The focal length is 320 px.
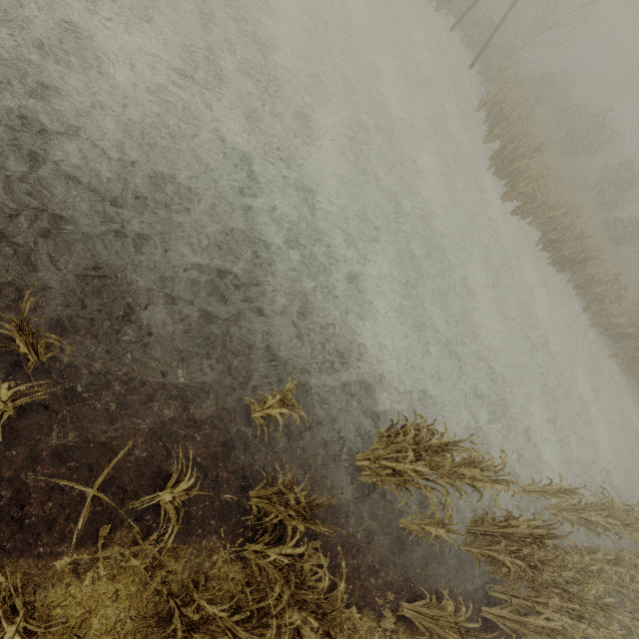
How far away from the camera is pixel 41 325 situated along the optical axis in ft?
13.3

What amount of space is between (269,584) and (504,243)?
15.2 m

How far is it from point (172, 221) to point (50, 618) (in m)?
5.33

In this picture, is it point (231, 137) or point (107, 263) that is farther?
point (231, 137)

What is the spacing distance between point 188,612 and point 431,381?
6496 millimetres

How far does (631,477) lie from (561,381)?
4.78 metres

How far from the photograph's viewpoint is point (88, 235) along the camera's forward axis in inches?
188

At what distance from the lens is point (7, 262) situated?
4.12m

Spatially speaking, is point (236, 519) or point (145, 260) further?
point (145, 260)

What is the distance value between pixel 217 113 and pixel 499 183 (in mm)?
15502

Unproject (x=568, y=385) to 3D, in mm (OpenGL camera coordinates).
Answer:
(9734, -2594, -12484)

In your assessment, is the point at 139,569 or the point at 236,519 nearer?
the point at 139,569

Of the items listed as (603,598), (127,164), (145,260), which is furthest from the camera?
(603,598)

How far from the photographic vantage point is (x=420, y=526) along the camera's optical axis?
5.48 m

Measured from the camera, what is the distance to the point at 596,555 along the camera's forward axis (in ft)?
24.5

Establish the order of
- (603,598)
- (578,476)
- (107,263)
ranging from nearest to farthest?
(107,263)
(603,598)
(578,476)

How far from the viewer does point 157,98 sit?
6512 mm

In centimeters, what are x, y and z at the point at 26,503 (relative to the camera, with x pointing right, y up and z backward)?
(-313, -197, -341)

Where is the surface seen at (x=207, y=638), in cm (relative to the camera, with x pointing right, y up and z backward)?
(-134, -380, -380)

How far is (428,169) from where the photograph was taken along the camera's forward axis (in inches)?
505

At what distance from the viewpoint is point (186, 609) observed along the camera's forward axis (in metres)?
3.30

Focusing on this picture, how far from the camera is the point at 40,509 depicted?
3449 millimetres

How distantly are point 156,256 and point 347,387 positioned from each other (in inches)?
166
